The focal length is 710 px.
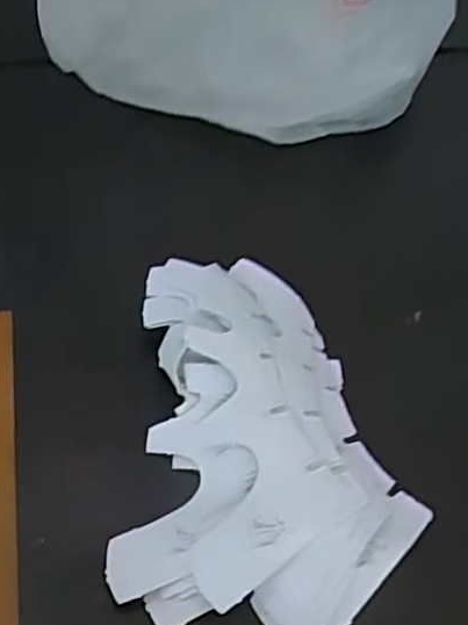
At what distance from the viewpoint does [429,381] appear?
1.836 feet

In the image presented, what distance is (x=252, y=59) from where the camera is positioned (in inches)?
23.89

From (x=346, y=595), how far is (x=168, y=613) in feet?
0.288

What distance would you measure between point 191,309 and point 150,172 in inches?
8.07

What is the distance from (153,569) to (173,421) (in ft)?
0.292

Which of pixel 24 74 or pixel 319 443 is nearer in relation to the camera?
pixel 319 443

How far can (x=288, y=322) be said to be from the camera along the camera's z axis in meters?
0.453

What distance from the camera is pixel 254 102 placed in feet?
2.043

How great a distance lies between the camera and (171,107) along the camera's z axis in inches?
24.08

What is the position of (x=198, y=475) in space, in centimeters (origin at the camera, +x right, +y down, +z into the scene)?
(-2.0, 9.1, 38.6)

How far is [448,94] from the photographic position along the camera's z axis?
2.125ft

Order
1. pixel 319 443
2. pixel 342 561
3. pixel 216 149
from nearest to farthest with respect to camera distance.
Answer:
1. pixel 342 561
2. pixel 319 443
3. pixel 216 149

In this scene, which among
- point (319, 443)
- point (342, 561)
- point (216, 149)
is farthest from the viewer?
point (216, 149)

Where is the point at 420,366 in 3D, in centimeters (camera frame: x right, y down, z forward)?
(14.0, 4.4, 56.2)

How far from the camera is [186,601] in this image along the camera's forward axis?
33.4cm

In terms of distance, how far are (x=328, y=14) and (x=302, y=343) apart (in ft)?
1.048

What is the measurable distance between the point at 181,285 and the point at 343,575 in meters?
0.200

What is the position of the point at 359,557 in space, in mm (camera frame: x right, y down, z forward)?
(63, 124, 356)

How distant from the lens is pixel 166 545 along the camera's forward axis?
0.352 m

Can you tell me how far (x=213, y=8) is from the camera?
0.560m

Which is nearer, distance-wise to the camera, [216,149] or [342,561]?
[342,561]

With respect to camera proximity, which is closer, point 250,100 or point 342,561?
point 342,561

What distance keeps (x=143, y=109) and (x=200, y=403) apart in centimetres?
30.4
